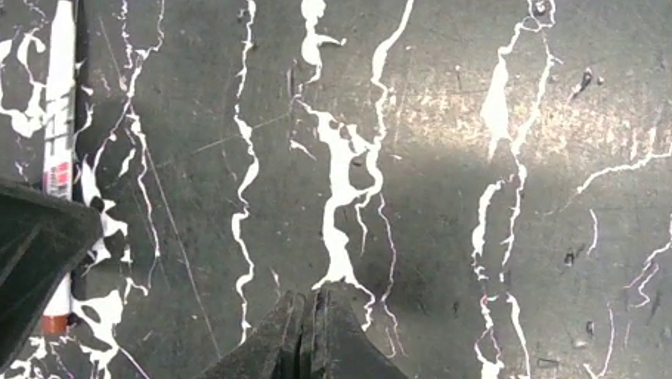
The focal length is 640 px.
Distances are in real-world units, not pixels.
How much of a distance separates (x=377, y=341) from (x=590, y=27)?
13.4 centimetres

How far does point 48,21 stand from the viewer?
255 mm

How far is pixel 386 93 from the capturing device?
0.233 meters

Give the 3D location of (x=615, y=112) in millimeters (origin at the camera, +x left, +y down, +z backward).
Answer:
(-96, -26, -220)

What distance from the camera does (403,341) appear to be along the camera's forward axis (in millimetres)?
235

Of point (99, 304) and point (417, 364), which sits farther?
point (99, 304)

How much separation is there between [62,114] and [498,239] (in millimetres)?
174

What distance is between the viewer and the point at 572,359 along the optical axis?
0.224m

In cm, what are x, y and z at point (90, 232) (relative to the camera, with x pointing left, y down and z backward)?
(9.0, 1.6, -23.6)

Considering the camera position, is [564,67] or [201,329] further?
[201,329]

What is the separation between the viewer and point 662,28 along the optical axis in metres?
0.216

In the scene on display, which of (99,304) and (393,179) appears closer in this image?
(393,179)

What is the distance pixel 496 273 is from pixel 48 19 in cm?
19.8

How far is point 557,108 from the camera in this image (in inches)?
8.78

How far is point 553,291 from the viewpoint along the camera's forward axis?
22.5cm

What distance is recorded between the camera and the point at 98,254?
255 mm

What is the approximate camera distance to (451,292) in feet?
0.758

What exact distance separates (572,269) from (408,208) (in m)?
0.062

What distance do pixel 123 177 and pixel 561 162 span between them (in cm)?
16.4

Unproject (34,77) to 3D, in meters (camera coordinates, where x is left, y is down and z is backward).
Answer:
(0.119, -0.044, -0.257)

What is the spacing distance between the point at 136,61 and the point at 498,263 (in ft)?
0.511
